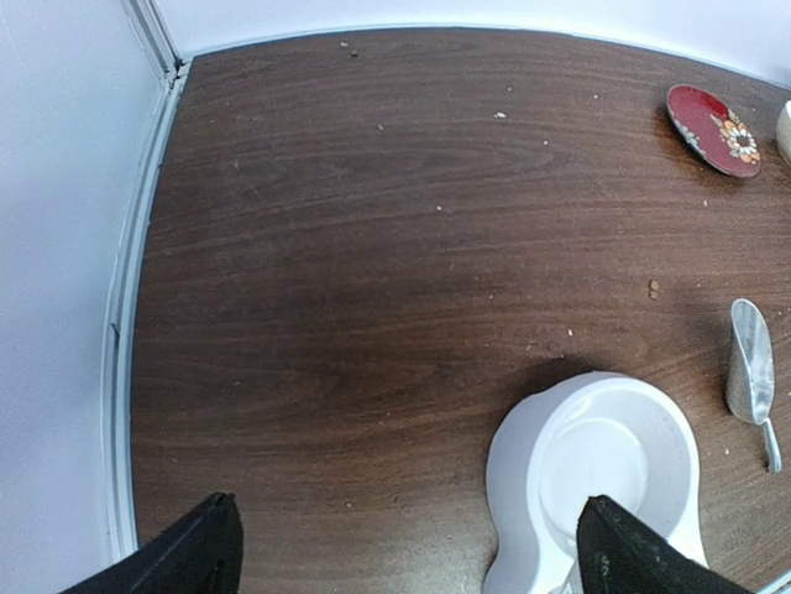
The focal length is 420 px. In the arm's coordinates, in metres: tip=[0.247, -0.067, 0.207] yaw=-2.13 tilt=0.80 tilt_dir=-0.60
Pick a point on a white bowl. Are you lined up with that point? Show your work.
White bowl: pixel (602, 433)
Going straight down, the gripper lands at: (399, 487)
Gap right in the image ≈ 0.152 m
Gap up in the image ≈ 0.033 m
Image right, in the arm's axes = (cos(yaw), sin(yaw)) = (cos(-2.13), sin(-2.13)) = (-0.531, -0.848)
Image up, in the arm's axes = (-sin(yaw), cos(yaw)) = (0.848, -0.531)
Move = gap right × image right + gap up × image up = 0.152 × (-0.531, -0.848) + 0.033 × (0.848, -0.531) = (-0.053, -0.146) m
Goal = tip + move = (0.247, -0.067) + (-0.053, -0.146) = (0.194, -0.213) m
Distance to move = √((-0.053)² + (-0.146)²) = 0.155 m
Lined up (within 0.02 m)? 0.155 ≥ 0.02, so no
